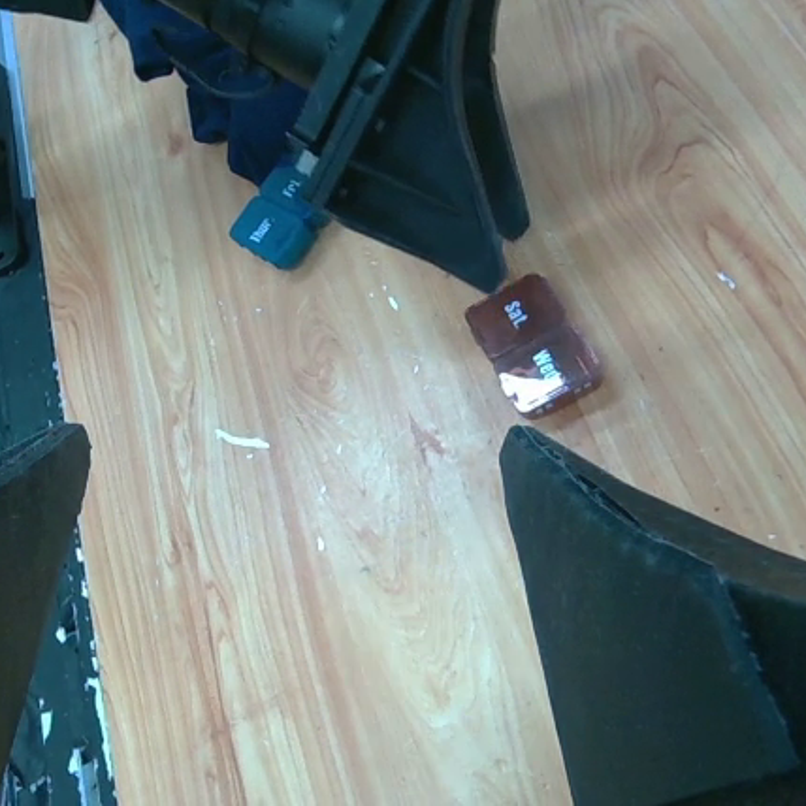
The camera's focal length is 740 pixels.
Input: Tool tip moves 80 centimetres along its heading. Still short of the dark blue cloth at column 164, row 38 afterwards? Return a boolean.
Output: False
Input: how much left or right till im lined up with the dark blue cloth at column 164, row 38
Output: Left 8.7 centimetres.
